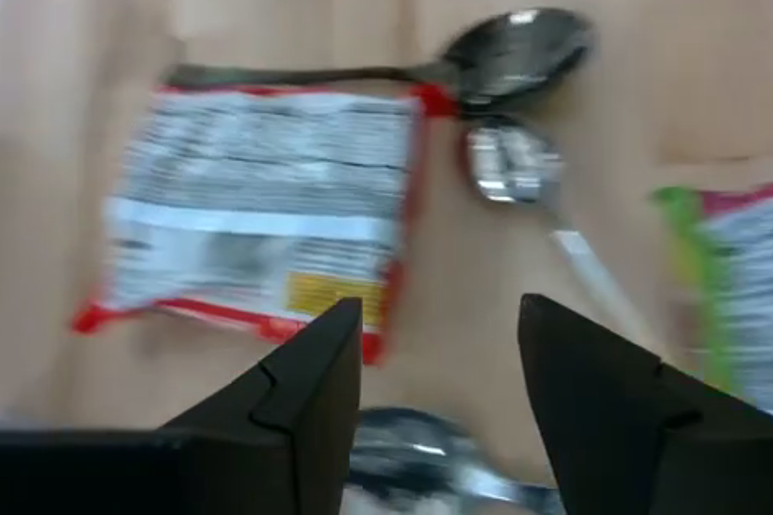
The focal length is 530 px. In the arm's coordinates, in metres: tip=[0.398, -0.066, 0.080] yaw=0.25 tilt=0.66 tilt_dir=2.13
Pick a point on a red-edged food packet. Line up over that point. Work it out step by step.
Red-edged food packet: pixel (266, 205)
Spot straight below the gripper: (479, 343)
Gap right in the picture ≈ -0.074 m
Gap up in the picture ≈ 0.050 m
Picture right, in the arm's axes = (cos(yaw), sin(yaw)) = (cos(0.25), sin(0.25)) = (0.969, 0.247)
Picture up, in the arm's axes = (-sin(yaw), cos(yaw)) = (-0.247, 0.969)
Move = gap right × picture right + gap up × picture up = -0.074 × (0.969, 0.247) + 0.050 × (-0.247, 0.969) = (-0.084, 0.030) m
New position = tip + move = (0.398, -0.066) + (-0.084, 0.030) = (0.314, -0.036) m
Distance to move = √((-0.084)² + 0.030²) = 0.089 m
Already lined up (within 0.02 m)? 0.089 ≥ 0.02, so no
